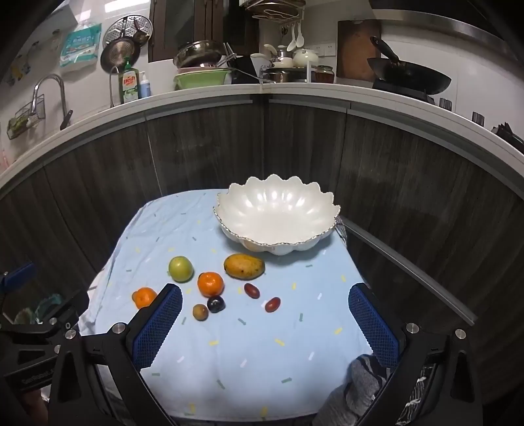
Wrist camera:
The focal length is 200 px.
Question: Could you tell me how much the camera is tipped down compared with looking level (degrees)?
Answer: 34

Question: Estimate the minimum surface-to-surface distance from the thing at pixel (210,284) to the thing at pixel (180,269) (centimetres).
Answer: 3.0

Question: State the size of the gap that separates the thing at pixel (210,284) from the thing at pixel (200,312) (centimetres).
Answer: 2.8

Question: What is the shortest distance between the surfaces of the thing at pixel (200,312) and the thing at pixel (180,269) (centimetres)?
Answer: 7.0

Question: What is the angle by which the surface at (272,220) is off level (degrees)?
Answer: 0

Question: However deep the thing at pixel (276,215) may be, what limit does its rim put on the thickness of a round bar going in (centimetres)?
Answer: 27.1

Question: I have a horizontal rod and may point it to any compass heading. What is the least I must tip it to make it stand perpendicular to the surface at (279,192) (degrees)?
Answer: 42

